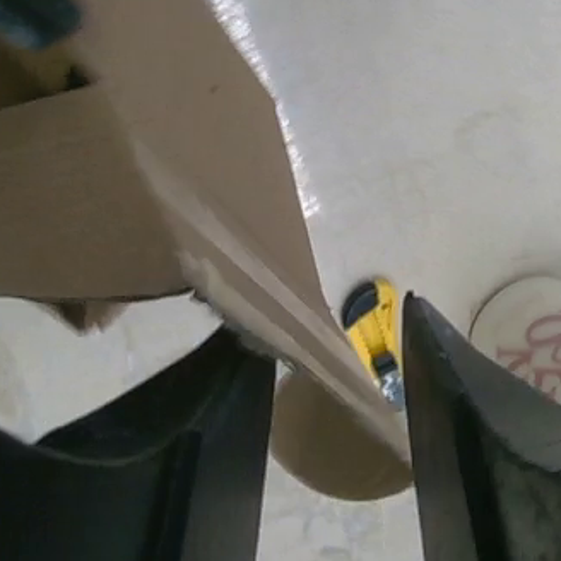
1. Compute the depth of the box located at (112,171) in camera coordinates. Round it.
~0.11 m
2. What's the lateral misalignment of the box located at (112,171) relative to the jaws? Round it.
left: 0.04 m
